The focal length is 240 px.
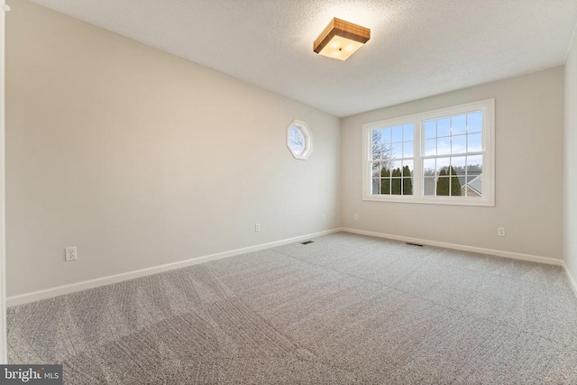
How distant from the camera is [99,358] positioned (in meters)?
1.40

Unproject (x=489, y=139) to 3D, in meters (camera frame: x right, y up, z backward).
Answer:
(3.01, 0.79, -3.51)

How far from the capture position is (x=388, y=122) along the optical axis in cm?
463

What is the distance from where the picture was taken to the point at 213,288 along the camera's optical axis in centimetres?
238

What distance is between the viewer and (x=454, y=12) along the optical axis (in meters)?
2.10

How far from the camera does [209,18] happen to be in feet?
7.35

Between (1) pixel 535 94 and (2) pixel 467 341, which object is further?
(1) pixel 535 94

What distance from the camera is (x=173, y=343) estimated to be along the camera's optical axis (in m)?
1.54

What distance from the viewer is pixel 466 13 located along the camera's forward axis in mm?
2115

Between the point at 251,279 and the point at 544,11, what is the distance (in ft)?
12.3

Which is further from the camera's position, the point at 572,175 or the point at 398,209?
the point at 398,209

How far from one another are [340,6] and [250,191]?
2.50 metres

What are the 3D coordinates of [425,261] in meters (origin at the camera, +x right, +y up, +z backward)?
(1.86, -0.93, -3.20)

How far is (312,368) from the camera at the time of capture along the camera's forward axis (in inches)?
52.3

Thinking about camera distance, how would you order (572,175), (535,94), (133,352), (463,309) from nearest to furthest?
(133,352) < (463,309) < (572,175) < (535,94)

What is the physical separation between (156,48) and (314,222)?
3662mm

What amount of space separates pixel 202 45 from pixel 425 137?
3.83 metres

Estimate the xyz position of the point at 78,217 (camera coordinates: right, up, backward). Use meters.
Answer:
(-2.03, -0.24, -2.28)

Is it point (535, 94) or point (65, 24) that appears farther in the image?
point (535, 94)

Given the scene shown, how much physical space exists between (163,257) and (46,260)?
992 millimetres

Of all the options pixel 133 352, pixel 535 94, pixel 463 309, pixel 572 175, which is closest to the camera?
pixel 133 352

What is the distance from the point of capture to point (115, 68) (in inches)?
97.0

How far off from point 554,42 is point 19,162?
534 centimetres
